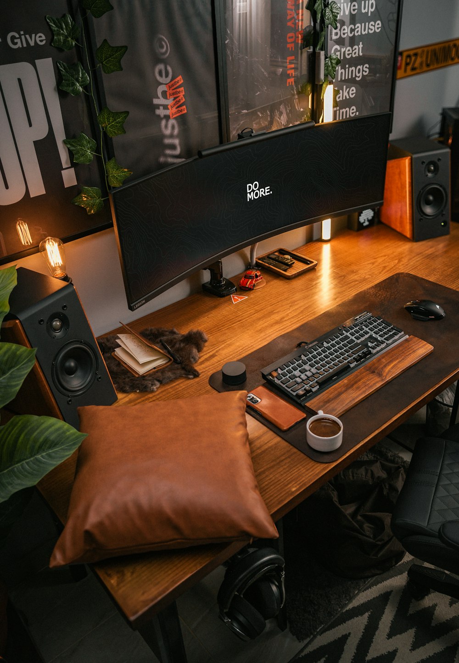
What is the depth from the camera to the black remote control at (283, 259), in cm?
204.1
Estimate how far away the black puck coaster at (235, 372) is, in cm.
145.7
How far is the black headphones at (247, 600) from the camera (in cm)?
113.4
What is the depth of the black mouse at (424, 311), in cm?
166.2
